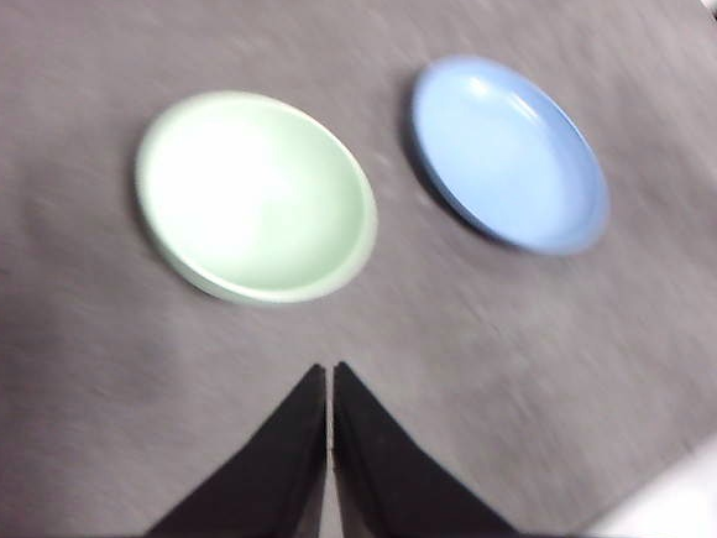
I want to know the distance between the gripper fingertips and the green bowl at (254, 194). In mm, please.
272 millimetres
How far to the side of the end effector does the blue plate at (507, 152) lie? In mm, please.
right: 163 millimetres
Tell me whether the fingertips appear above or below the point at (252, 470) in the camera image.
above
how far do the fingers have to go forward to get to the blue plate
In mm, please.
413 millimetres
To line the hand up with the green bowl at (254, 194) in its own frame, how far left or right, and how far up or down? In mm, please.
left: 53 millimetres / down: 30 millimetres
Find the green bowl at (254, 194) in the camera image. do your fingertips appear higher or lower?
lower
